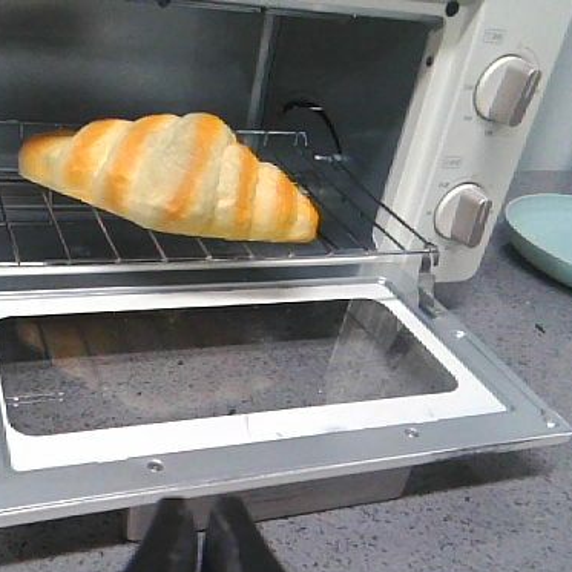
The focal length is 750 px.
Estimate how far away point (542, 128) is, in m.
0.868
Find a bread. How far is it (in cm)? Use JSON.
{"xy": [169, 172], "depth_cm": 34.7}
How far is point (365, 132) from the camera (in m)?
0.484
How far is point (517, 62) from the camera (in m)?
0.400
